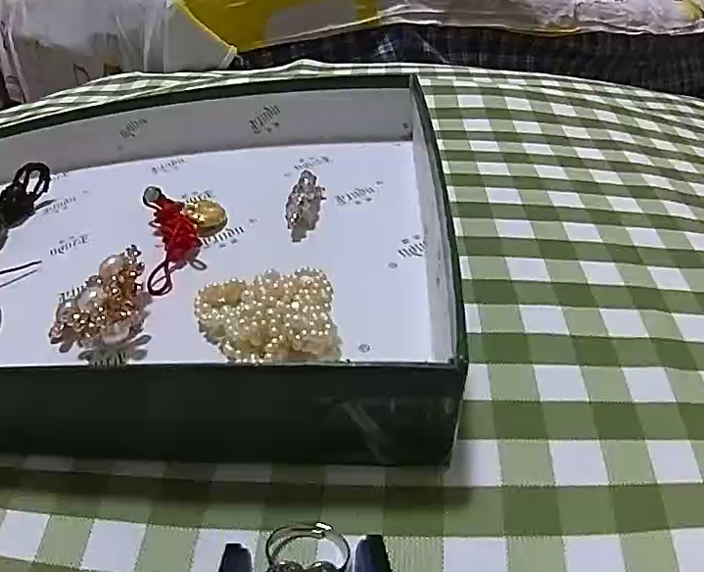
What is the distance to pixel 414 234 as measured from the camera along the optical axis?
0.749ft

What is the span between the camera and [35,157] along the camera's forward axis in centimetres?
31.3

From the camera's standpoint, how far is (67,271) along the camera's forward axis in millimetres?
226

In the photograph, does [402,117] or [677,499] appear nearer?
[677,499]

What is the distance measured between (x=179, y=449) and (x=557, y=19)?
0.838 meters

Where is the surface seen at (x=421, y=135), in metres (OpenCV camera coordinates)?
(0.030, -0.065, 0.251)

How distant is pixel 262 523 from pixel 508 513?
0.059 m

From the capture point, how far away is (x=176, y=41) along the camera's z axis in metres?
0.531

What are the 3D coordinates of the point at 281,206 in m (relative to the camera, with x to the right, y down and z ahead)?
(-0.029, -0.034, 0.253)

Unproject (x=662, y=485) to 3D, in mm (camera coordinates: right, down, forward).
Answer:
(81, 47, 134)

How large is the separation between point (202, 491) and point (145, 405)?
0.027 metres

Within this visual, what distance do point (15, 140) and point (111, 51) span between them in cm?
44.6

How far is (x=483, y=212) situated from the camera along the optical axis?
245mm

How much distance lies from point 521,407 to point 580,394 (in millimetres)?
19

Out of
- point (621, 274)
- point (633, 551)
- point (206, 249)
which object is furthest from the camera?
point (206, 249)

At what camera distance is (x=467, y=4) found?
688mm

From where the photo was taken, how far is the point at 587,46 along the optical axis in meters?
0.832

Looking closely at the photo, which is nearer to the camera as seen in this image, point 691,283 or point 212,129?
point 691,283

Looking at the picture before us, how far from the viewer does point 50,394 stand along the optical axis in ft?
0.427

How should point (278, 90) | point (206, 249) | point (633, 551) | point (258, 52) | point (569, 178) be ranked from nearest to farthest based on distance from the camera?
point (633, 551), point (206, 249), point (569, 178), point (278, 90), point (258, 52)

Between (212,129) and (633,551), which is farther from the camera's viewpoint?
(212,129)

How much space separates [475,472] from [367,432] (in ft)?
0.099

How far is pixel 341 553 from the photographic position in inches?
4.86
